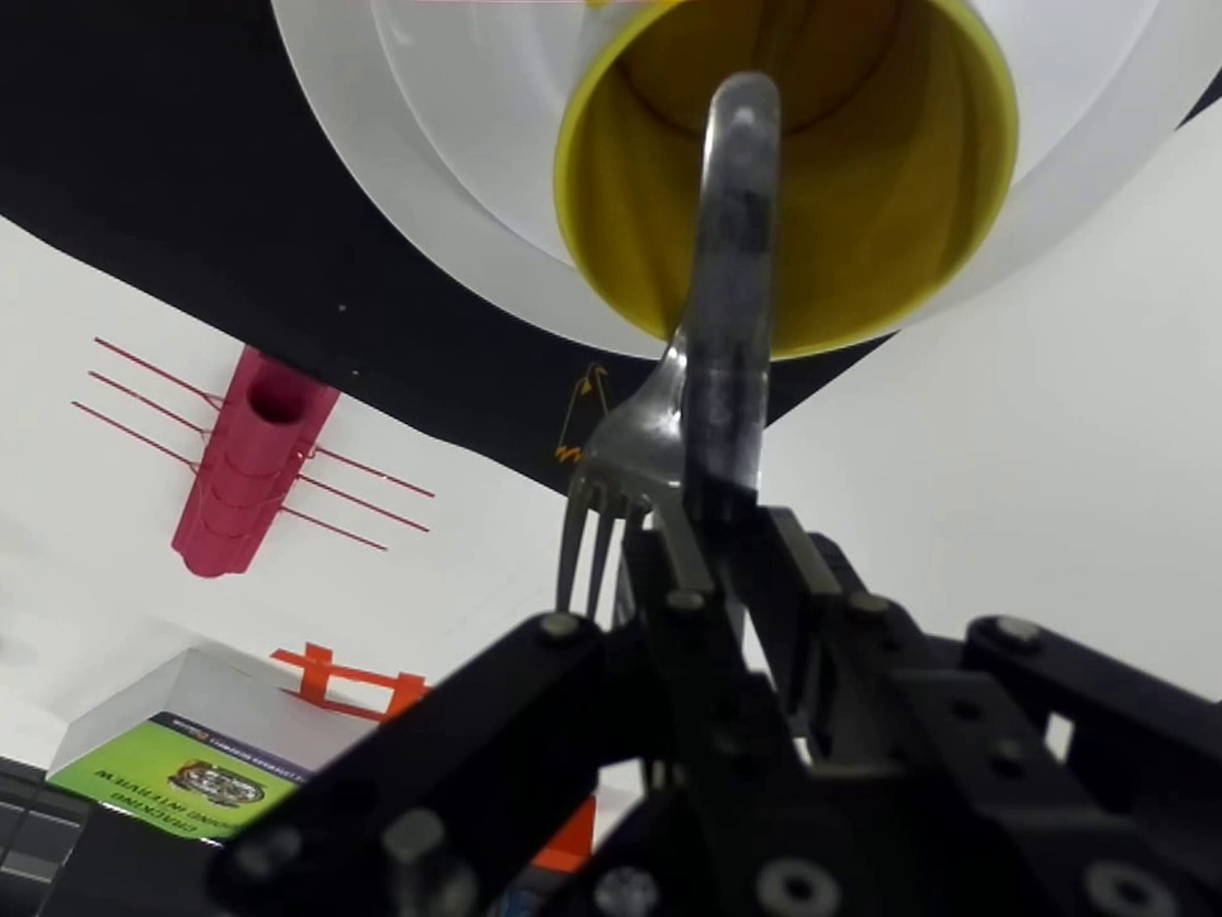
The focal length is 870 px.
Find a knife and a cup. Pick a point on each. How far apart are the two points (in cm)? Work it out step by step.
Knife: at (737, 256), depth ≈ 15.6 cm
Cup: at (880, 217), depth ≈ 19.7 cm
Offset in the image plane ≈ 4.5 cm
Depth offset = 19.7 - 15.6 = 4.1 cm
Distance = √(offset in the image plane² + depth offset²) = √(4.5² + 4.1²) = 6.1 cm
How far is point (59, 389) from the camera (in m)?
0.411
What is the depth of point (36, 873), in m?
2.750
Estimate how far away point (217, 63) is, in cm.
27.4
